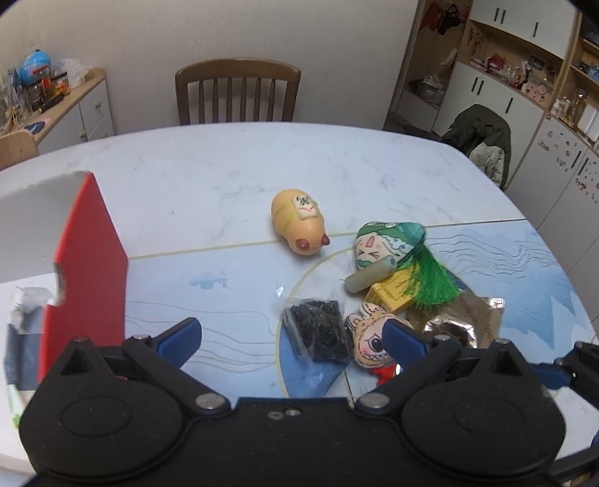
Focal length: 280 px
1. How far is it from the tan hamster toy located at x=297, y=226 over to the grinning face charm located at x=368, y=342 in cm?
~12.1 cm
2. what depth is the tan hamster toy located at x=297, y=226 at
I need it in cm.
~25.6 cm
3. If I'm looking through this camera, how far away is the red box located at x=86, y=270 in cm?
~14.8 cm
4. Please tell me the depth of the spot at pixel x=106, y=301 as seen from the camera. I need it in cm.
~17.5 cm
